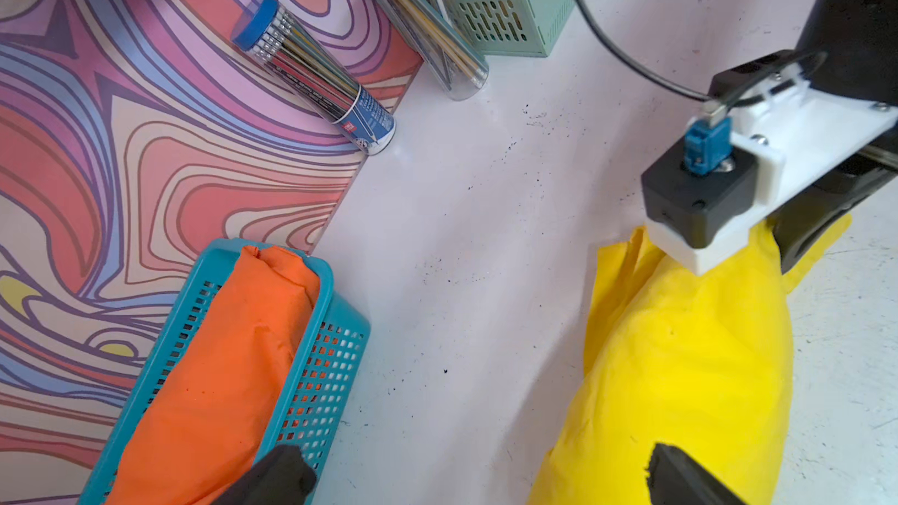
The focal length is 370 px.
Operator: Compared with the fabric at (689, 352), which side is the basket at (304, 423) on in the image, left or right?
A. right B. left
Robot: B.
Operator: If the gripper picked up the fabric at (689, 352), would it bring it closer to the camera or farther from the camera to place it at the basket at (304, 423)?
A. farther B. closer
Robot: A.
